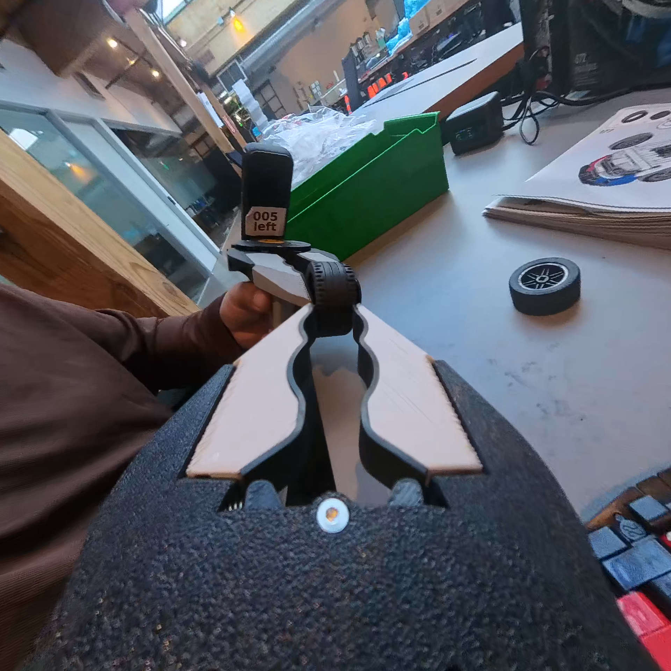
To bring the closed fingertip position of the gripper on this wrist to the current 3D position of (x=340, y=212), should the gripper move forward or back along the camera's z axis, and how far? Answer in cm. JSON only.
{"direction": "forward", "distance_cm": 26.1}

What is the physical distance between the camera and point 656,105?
11.67 inches

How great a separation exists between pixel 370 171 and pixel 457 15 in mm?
3101

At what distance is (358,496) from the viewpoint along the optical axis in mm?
197

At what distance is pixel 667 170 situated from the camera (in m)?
0.221

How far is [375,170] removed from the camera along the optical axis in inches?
15.26

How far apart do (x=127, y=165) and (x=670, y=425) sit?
561.2 centimetres

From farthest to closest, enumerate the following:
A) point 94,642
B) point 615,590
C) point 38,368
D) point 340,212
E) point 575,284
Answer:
1. point 340,212
2. point 38,368
3. point 575,284
4. point 615,590
5. point 94,642

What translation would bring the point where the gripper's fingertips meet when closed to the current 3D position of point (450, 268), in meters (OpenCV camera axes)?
(0.127, -0.060, 0.159)

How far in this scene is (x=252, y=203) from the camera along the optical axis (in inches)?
10.54

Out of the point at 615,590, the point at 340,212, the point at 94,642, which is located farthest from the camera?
the point at 340,212

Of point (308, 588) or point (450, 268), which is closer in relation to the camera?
point (308, 588)

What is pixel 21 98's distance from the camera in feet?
8.891

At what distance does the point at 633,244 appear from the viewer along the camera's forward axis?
0.703 ft

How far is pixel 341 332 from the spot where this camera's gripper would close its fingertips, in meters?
0.016

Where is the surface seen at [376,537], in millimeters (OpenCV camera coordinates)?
(7, 35, 49)

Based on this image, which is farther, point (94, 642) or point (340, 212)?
point (340, 212)

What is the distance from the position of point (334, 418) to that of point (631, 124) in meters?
0.438

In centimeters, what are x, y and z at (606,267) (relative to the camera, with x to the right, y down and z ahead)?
(20.5, -5.2, 21.3)

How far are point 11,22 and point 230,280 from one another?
3.445 metres

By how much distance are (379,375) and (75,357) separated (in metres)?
0.360

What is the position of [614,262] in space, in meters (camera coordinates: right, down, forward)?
(0.211, -0.056, 0.214)

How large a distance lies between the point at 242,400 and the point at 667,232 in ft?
0.951

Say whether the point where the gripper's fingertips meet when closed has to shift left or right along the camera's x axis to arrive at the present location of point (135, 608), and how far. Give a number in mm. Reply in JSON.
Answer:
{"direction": "left", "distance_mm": 29}

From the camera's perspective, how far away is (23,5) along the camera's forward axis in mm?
3096

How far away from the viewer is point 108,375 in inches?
12.31

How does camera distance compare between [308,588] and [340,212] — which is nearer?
[308,588]
